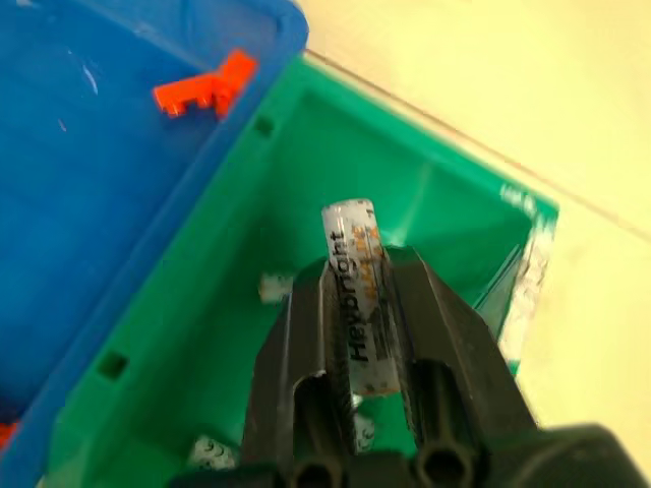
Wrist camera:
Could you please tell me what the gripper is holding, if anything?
The gripper is holding a white battery with "Heybright" printed on it.
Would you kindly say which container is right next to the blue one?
A green bin is right next to the blue container.
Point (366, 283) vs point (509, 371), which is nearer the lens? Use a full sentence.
From the camera's viewpoint, the closer of point (366, 283) and point (509, 371) is point (509, 371).
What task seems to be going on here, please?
The robot seems to be picking a battery out of a green bin or placing one into it.
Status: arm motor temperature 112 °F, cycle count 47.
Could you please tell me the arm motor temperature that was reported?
112 °F
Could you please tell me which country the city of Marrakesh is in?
Marrakesh is in Morocco.
